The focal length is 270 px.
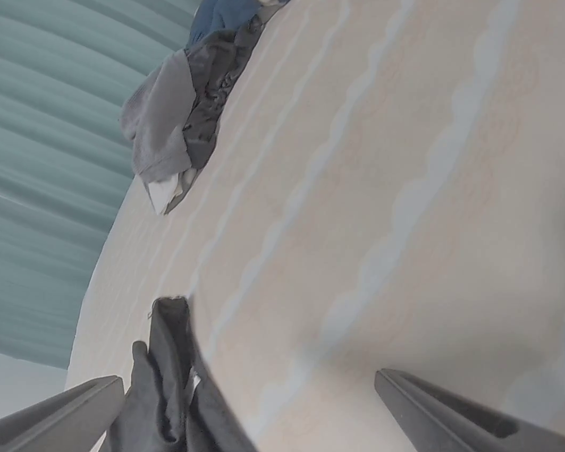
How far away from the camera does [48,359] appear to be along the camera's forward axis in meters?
1.775

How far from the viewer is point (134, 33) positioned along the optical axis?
1155 millimetres

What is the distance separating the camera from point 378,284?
0.368 ft

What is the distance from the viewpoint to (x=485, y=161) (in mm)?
94

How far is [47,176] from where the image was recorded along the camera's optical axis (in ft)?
4.093

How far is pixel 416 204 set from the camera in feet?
0.368

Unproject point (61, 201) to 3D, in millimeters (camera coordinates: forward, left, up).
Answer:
(1354, 1330, 171)

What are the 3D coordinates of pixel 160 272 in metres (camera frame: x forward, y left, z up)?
(0.335, 0.159, -0.060)

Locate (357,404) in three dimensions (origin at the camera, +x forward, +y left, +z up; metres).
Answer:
(0.095, -0.031, -0.069)

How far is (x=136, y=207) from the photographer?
72.3cm

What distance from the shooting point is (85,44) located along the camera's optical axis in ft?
3.451

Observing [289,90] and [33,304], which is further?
[33,304]

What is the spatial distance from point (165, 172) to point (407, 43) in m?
0.296

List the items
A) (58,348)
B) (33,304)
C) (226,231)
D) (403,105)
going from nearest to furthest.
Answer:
(403,105) < (226,231) < (33,304) < (58,348)

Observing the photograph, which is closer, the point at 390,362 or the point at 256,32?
the point at 390,362

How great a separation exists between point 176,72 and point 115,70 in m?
1.268

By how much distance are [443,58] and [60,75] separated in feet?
5.570

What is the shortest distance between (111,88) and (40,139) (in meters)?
0.501

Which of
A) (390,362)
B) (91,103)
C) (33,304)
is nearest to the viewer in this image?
(390,362)

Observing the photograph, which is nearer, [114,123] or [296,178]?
[296,178]

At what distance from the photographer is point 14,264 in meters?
1.336

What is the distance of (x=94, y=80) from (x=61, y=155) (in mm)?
470

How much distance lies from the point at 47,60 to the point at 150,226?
138.4 cm
